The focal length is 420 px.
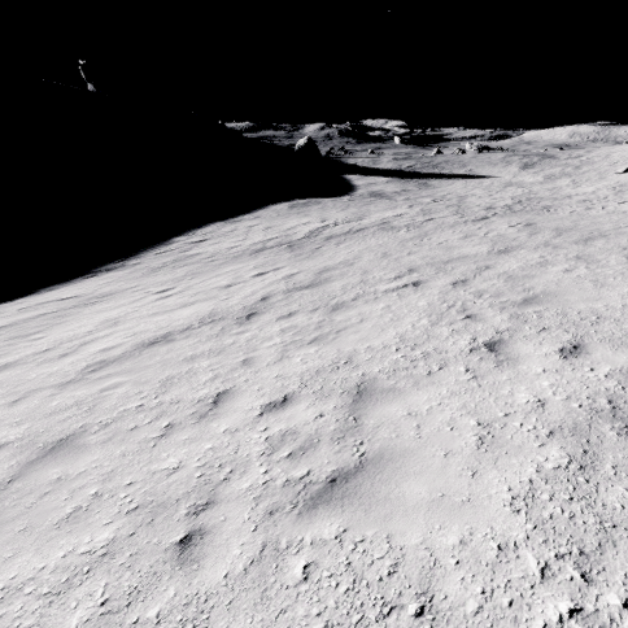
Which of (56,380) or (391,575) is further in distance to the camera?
(56,380)

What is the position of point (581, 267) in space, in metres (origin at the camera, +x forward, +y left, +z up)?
(9.25, -6.19, 1.08)

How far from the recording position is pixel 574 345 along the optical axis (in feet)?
19.0

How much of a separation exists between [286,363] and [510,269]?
642 centimetres

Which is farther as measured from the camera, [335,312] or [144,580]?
[335,312]

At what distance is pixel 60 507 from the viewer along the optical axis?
4.47m

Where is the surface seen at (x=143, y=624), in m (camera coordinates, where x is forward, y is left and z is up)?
(3.02, 1.16, -2.13)

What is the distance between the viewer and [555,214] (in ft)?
54.2

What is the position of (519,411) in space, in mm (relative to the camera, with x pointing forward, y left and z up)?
(4547, -2287, -1074)

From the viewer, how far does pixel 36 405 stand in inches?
291

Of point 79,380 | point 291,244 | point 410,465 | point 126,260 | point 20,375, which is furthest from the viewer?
point 126,260

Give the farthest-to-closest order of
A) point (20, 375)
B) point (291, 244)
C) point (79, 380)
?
point (291, 244) > point (20, 375) > point (79, 380)

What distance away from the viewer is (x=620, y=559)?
9.00ft

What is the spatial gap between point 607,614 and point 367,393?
338 cm

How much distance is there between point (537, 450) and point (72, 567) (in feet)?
13.7

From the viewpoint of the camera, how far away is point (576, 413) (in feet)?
14.2

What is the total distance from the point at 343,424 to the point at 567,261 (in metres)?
8.12

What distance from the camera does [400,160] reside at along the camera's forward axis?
59.3 metres

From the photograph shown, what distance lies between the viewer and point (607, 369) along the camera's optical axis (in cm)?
507

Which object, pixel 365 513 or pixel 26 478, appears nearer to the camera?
pixel 365 513

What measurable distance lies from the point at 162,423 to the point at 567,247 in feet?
36.4

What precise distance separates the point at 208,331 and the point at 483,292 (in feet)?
20.5

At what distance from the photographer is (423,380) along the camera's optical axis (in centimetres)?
564
